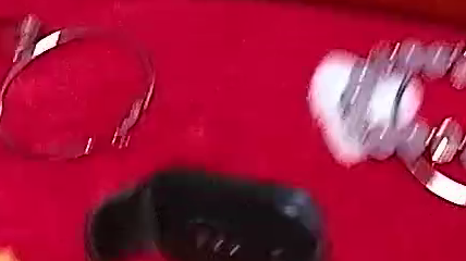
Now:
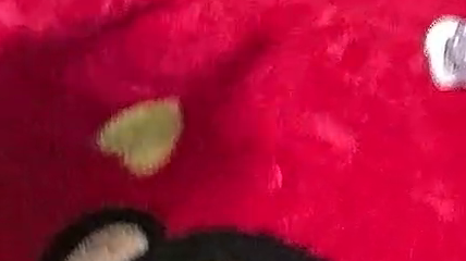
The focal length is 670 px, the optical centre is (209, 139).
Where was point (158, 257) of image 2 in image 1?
out of view
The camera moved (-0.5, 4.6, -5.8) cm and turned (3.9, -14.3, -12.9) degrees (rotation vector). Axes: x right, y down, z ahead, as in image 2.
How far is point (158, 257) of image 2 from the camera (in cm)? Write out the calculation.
Match in image 1: out of view, so can't triangulate
Depth by eye ≈ 18.8 cm
